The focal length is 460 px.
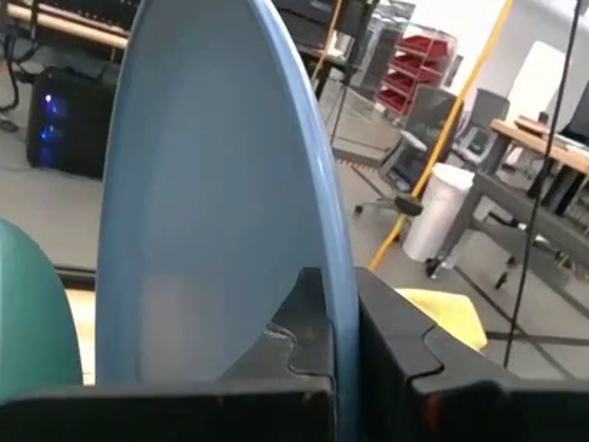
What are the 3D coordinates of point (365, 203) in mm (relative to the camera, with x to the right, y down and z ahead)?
(536, -130, 3503)

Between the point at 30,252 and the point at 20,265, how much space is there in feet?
0.050

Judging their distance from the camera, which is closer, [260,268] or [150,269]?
[260,268]

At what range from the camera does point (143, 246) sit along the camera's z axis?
0.216 m

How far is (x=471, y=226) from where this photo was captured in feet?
9.085

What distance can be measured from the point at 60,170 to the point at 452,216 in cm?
223.9

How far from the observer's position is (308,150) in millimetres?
90

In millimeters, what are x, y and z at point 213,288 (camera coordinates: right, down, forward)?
(-29, 24, 168)

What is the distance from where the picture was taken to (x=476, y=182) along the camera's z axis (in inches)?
105.29

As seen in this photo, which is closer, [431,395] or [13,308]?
[431,395]

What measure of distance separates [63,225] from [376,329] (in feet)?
7.168

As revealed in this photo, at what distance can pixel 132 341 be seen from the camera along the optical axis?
8.49 inches

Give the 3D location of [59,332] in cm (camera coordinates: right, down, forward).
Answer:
(-8.2, 3.9, 16.1)

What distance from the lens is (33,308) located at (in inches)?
6.17

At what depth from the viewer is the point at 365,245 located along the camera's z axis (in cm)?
295.3

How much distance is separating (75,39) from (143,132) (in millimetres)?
2212

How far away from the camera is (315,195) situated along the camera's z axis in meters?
0.088

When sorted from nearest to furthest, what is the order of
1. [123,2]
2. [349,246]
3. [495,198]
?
[349,246], [123,2], [495,198]

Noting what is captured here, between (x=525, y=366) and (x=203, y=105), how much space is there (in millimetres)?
2530

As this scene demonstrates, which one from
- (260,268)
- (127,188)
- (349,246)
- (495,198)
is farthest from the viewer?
(495,198)

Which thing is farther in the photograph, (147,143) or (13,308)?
(147,143)

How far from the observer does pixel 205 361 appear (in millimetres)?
171

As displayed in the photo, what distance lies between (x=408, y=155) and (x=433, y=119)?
1.056 ft
